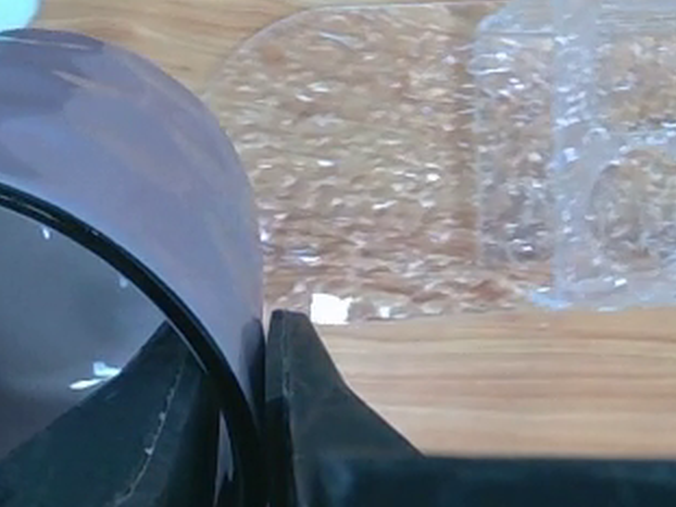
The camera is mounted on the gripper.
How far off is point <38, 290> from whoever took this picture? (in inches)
6.9 inches

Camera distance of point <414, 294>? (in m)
0.357 meters

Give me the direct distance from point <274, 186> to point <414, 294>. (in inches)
2.6 inches

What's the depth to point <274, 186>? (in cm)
34.7 centimeters

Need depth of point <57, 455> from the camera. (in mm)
83 millimeters

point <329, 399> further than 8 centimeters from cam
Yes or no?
yes

